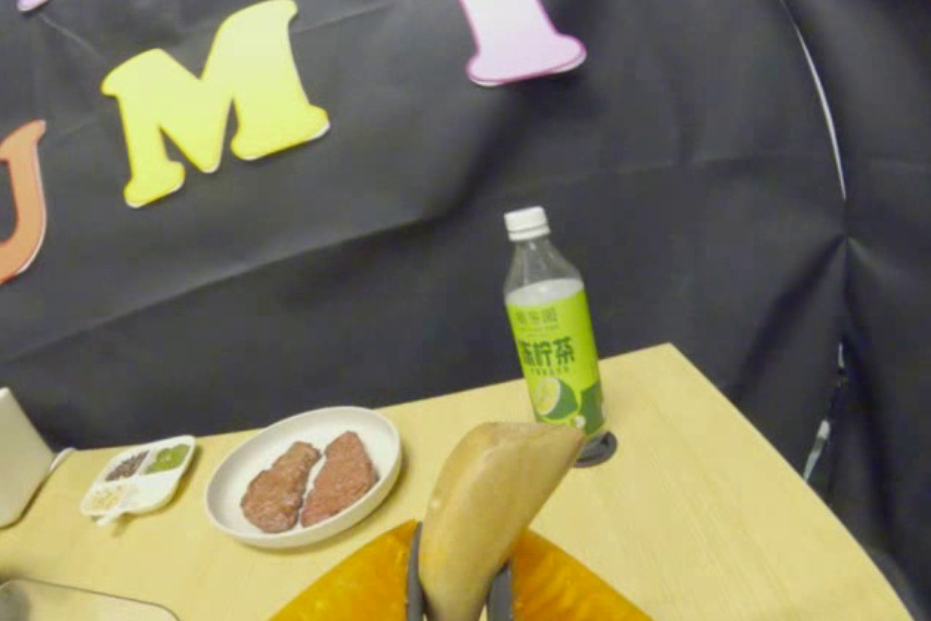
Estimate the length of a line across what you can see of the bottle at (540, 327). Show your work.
True size ≈ 6.2 cm
Endpoints: (513, 335), (590, 315)
Size in the image = √((590 − 513)² + (335 − 315)²) = 80 px
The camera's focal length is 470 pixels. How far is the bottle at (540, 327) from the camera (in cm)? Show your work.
Distance from the camera = focal length × true size ÷ size in the image = 470 × 6.2 ÷ 80 = 36.4 cm
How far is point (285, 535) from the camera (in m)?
0.33
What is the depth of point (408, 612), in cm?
9.1
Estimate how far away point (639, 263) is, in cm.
63.8
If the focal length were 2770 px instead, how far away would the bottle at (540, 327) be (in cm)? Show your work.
Distance from the camera = focal length × true size ÷ size in the image = 2770 × 6.2 ÷ 80 = 214.7 cm
